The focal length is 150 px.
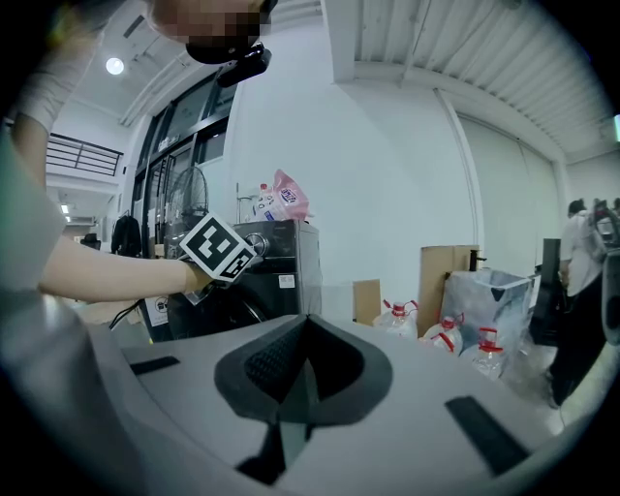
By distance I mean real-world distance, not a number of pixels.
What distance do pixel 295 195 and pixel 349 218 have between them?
67.5 cm

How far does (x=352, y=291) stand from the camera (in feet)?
3.063

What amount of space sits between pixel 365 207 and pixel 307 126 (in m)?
0.856

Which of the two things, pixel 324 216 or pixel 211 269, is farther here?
pixel 324 216

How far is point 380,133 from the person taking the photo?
95.8cm

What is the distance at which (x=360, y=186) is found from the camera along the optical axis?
3.326 feet

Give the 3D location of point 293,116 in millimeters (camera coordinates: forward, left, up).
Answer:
(1069, 161, 1145)

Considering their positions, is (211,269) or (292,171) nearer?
(211,269)

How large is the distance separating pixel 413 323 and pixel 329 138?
140.9 centimetres

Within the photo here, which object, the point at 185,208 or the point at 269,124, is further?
the point at 269,124

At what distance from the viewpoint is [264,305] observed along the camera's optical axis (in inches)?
14.16

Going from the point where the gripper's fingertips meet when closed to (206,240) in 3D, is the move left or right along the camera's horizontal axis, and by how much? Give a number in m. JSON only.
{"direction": "left", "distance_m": 0.124}

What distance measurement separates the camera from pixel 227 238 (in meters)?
0.171

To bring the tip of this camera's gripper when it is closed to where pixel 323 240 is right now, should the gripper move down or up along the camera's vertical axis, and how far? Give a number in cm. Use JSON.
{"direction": "up", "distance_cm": 7.5}

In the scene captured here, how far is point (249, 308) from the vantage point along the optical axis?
1.125ft

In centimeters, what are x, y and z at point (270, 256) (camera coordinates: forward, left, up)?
(35.6, 10.0, -3.1)

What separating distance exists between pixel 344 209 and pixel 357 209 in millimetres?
99

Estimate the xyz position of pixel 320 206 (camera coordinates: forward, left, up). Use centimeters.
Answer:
(107.2, -6.9, 27.6)

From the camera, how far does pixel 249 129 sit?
115.2cm

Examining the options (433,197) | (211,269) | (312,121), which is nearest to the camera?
(211,269)

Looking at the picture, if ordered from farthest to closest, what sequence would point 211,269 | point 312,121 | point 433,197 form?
point 312,121 → point 433,197 → point 211,269

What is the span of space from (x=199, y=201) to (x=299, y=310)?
2.113 m

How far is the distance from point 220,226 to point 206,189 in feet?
6.717

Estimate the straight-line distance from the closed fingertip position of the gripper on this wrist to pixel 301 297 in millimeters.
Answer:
269

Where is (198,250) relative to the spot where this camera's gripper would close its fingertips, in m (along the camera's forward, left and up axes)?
(0.050, 0.134, 0.045)

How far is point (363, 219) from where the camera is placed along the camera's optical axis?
1.022 m

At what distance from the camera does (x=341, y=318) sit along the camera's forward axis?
929 mm
